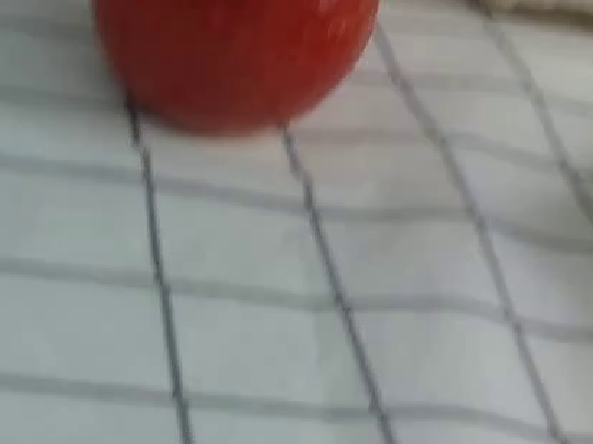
Say the depth of the point at (387, 182). 0.421 metres
How far does the camera sit from the point at (416, 392)? 0.340 metres
Looking at this photo, would you say the point at (195, 283) is nearer to the camera than the point at (541, 25)? Answer yes or no. yes
